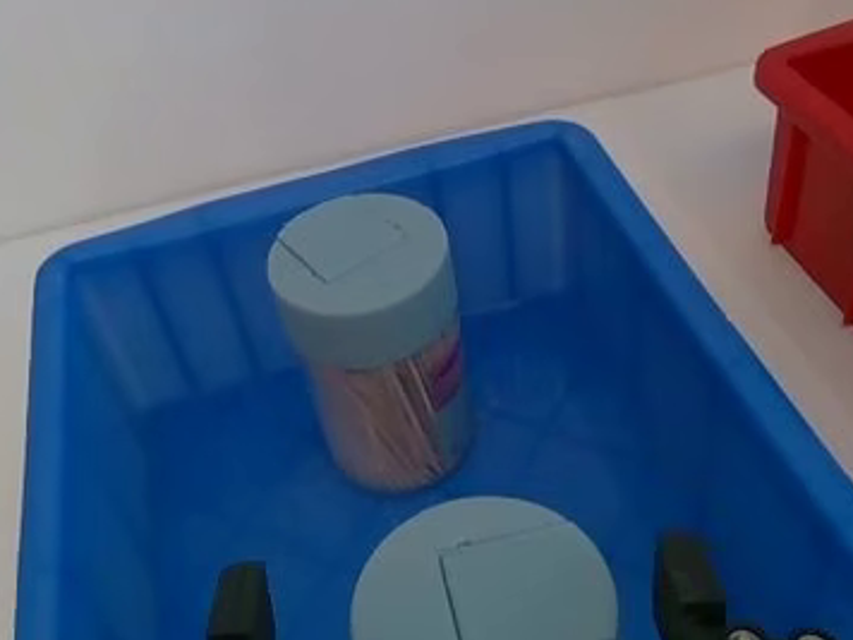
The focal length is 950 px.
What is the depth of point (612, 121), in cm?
42.5
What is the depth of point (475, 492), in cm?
28.6
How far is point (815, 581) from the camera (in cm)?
19.8
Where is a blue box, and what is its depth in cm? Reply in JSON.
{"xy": [176, 463], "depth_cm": 30.4}
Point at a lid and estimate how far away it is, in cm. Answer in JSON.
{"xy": [358, 269], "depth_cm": 24.2}
